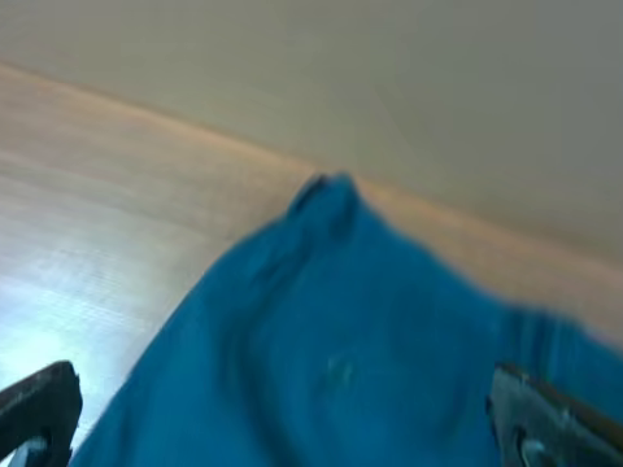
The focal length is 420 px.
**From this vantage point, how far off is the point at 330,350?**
28.5 centimeters

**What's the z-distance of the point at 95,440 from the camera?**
23.1 centimeters

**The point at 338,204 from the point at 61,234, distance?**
21.5 centimeters

